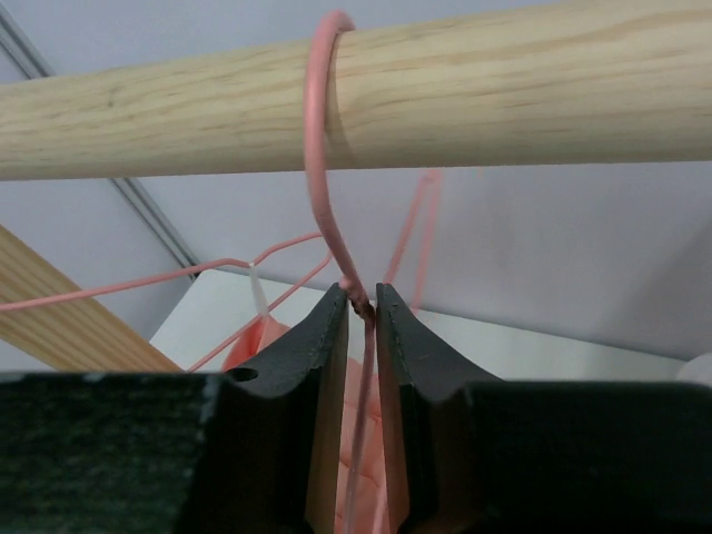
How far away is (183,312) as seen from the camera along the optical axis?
91.3cm

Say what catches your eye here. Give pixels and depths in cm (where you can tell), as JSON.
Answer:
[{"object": "rod", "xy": [501, 95]}, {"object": "hook", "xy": [315, 134], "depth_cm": 9.1}]

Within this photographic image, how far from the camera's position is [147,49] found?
530mm

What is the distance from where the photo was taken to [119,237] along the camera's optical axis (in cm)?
81.0

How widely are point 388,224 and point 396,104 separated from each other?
505 mm

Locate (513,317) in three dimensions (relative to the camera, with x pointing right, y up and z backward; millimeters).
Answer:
(236, -87, -628)

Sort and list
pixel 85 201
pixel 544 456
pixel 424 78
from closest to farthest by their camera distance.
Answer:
pixel 544 456 < pixel 424 78 < pixel 85 201

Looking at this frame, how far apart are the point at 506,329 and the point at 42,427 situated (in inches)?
26.95

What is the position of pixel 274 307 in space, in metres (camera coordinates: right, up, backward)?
(-0.154, -0.096, -0.848)

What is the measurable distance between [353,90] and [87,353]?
31.0 centimetres

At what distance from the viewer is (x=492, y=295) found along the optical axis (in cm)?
61.0

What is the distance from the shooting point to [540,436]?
0.036 metres

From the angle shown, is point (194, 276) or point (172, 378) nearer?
point (172, 378)

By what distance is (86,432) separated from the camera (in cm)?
3.5

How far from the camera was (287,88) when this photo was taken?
0.306ft

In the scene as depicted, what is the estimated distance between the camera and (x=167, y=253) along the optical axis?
0.911 meters

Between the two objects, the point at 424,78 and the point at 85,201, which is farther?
the point at 85,201

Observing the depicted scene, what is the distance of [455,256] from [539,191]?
15.4 centimetres
